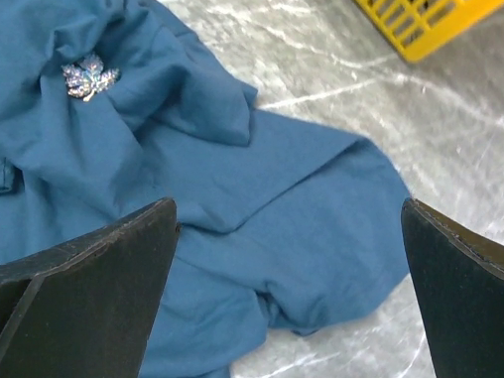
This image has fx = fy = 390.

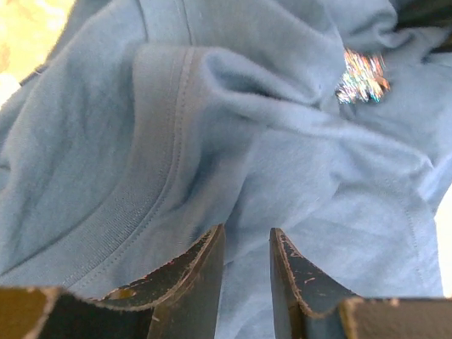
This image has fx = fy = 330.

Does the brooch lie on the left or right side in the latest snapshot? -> right
